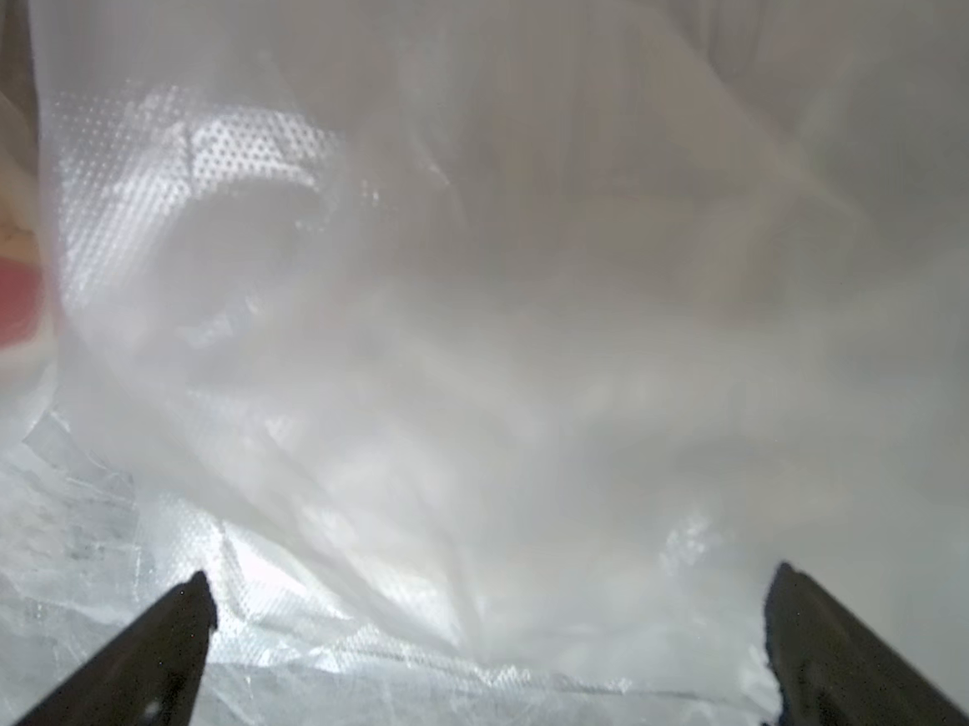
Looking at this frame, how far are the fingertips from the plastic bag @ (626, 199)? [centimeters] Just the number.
9.0

